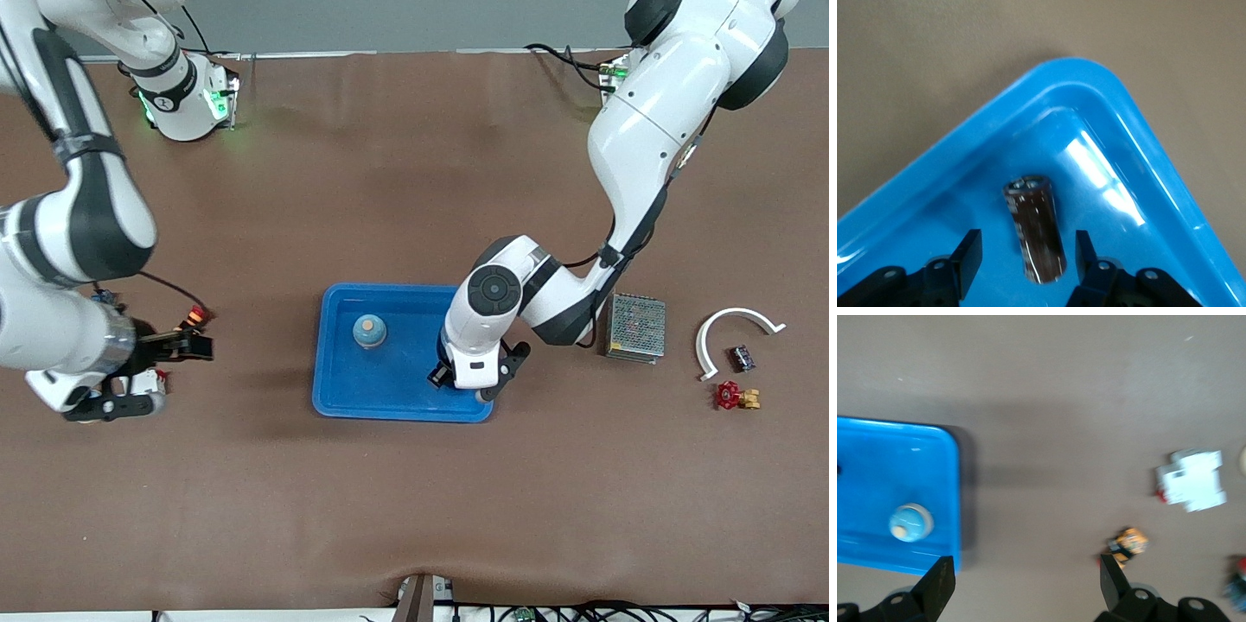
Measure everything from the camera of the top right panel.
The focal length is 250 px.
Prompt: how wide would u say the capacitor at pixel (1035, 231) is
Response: Approximately 2.4 cm.

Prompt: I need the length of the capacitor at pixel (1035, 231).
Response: Approximately 6.7 cm.

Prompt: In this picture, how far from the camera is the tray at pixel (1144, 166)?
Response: Approximately 13.9 cm.

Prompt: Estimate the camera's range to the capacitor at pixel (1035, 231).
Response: Approximately 14.2 cm.

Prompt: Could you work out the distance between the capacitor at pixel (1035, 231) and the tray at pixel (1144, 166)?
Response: Approximately 7.2 cm.

